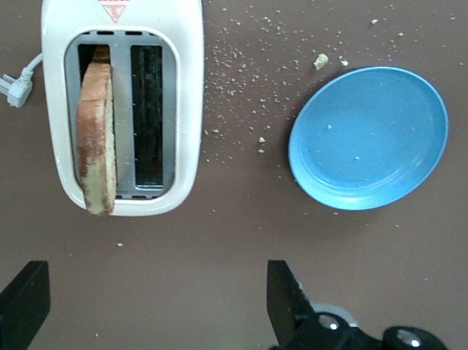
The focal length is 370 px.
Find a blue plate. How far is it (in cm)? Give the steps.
Pixel: (369, 134)
Opposite edges: (290, 138), (446, 138)
Size in pixels = 446 - 290 = 156 px
Actual size: about 19.4 cm
Depth = focal length * actual size / size in pixels = 370 * 19.4 / 156 = 46.0 cm
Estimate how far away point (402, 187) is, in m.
0.489
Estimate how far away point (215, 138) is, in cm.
48.6
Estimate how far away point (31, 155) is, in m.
0.495
